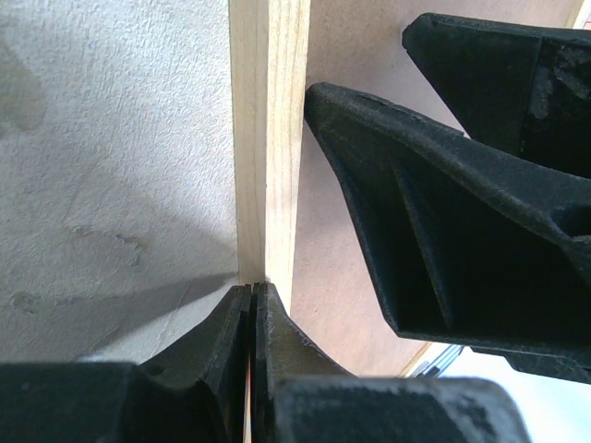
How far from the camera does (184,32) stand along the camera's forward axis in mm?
95

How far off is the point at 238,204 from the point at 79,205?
0.173ft

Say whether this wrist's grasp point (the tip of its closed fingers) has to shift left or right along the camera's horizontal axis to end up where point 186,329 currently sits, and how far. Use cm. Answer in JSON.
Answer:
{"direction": "left", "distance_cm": 2.5}

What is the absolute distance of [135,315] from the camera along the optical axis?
4.84 inches

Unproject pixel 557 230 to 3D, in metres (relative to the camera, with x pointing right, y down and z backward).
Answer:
(0.046, 0.002, -0.073)

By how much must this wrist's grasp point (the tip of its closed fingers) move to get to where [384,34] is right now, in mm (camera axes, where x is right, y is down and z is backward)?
(49, -95, -1)

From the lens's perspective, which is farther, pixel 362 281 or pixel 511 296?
pixel 362 281

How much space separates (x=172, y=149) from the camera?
0.107m

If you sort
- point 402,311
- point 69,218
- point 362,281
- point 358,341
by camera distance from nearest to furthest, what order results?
1. point 69,218
2. point 402,311
3. point 362,281
4. point 358,341

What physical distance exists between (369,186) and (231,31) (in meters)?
0.057

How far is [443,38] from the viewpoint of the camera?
0.141 m

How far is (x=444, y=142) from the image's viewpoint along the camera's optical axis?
0.304 feet

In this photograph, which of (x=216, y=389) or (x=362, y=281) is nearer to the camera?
(x=216, y=389)

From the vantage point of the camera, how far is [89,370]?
1.24 inches

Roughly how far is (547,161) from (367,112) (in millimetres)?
79

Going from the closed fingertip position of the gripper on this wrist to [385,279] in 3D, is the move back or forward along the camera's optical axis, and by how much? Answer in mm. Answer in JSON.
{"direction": "back", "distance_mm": 24}

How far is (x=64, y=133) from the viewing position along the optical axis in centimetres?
8.4

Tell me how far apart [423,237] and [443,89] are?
0.075 metres

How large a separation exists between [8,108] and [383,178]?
90 millimetres

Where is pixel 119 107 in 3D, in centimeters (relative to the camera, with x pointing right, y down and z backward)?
(-4.2, -2.7, -9.1)

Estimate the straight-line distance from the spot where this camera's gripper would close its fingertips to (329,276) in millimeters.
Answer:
69

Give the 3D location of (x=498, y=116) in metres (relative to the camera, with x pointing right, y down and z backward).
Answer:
(0.072, -0.037, -0.144)

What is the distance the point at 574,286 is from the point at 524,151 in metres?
0.074

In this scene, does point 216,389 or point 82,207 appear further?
point 82,207

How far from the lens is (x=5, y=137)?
7.6 cm

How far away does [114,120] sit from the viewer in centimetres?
9.1

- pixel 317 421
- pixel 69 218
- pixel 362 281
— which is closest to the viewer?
pixel 317 421
